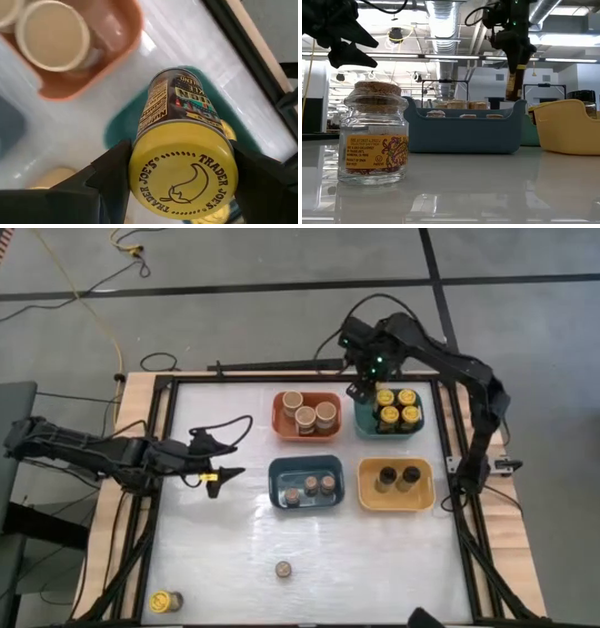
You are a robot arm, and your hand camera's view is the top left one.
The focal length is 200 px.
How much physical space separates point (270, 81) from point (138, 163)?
1.013 feet

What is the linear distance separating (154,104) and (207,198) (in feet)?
0.178

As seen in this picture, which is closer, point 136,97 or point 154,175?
point 154,175

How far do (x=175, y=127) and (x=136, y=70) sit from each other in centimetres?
23.2

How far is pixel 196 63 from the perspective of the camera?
0.307 m

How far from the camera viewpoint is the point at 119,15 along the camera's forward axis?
0.277 m

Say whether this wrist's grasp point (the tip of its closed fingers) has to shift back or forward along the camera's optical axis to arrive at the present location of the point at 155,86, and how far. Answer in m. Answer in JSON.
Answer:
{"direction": "forward", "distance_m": 0.035}

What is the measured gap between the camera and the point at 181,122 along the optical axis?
83 mm

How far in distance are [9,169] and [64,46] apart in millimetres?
242

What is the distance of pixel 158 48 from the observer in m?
0.298

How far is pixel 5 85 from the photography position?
0.294m

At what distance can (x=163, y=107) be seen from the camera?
10.0 cm

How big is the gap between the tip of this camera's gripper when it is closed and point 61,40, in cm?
14.6

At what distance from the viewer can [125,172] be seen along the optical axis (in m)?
0.088

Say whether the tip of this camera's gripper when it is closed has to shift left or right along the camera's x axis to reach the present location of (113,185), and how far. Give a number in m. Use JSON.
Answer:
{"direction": "left", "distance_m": 0.029}

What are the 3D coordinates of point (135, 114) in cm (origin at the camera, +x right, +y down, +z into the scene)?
(-2.1, 0.4, 31.4)

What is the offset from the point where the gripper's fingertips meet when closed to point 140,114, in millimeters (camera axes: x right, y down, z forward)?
(-30, -15, 206)

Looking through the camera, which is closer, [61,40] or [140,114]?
[61,40]

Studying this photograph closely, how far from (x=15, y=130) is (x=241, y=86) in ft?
1.157

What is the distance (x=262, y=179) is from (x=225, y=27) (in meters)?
0.276

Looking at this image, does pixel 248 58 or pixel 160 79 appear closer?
pixel 160 79

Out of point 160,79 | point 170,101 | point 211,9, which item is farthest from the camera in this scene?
point 211,9

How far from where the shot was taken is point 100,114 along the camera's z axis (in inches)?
12.28

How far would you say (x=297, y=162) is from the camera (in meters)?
0.341

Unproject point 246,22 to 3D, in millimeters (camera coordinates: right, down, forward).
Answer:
(144, -133, 291)

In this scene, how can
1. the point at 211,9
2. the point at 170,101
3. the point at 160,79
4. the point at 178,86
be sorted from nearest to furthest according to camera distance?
1. the point at 170,101
2. the point at 178,86
3. the point at 160,79
4. the point at 211,9

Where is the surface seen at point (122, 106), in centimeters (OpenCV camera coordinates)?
(-4.0, -0.8, 31.2)
